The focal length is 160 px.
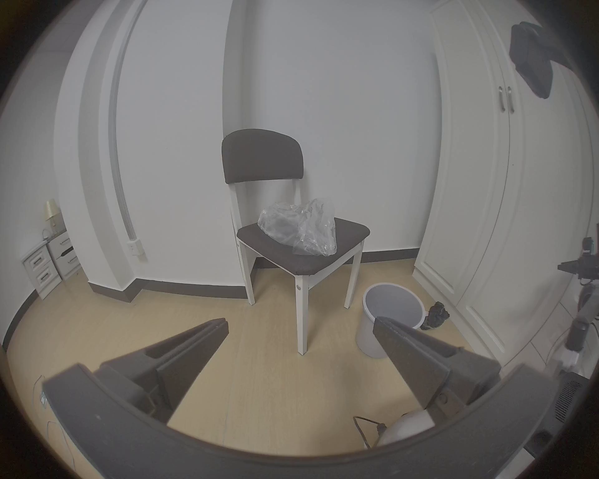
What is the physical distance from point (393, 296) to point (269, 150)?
77.0 cm

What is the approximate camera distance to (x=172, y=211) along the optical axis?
0.60 m

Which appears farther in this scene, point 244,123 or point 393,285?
point 244,123

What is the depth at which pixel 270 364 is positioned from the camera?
20.42 inches

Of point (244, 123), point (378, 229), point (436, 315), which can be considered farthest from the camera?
point (378, 229)

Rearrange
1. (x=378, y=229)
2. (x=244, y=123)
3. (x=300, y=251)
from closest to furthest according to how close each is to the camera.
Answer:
(x=300, y=251)
(x=244, y=123)
(x=378, y=229)

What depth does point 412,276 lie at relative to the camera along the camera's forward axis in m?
0.96

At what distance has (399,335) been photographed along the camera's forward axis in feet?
0.20

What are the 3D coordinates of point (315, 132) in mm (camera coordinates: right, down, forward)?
(85, -571, 749)

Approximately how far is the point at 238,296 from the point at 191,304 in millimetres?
281

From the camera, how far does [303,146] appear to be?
779 millimetres

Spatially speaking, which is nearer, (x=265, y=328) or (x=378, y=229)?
(x=265, y=328)

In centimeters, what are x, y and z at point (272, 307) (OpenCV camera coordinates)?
(-13.6, 34.3, 78.2)

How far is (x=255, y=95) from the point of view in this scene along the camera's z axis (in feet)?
2.09

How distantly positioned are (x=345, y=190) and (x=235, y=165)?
630 millimetres

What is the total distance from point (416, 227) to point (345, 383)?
1.12 m

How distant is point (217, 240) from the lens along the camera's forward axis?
680 mm

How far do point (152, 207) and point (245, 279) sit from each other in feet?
1.88

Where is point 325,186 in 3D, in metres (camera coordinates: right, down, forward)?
(0.149, -0.308, 0.884)

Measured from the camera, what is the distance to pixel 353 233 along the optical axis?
0.54 meters

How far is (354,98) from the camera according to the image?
669 mm

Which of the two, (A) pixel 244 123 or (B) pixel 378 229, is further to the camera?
(B) pixel 378 229

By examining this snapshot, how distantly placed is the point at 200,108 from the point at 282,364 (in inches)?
40.05
